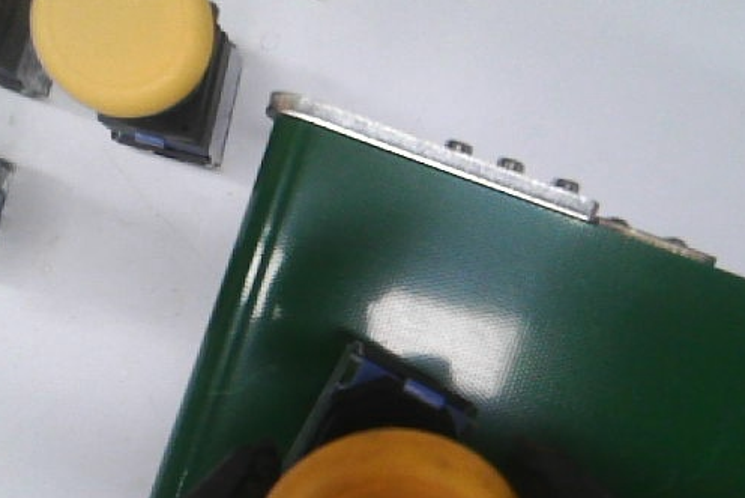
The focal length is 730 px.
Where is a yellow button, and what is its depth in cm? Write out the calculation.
Location: (129, 54)
Edge pixels: (39, 56), (209, 56)
Span in the image = 209 − 39 = 170 px
Actual span ≈ 3.6 cm
Distance from the camera = focal length × actual span / span in the image = 730 × 3.6 / 170 = 15.5 cm
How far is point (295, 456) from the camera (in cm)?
14.4
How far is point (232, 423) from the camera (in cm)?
17.5
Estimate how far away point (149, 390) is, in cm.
23.9
